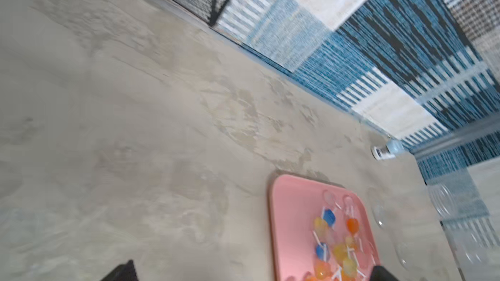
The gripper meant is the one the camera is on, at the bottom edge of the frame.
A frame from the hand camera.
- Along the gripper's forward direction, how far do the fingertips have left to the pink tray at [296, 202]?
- Approx. 8.3 inches.
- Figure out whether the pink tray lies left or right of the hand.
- Right.
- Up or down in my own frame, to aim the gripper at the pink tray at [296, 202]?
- Down.
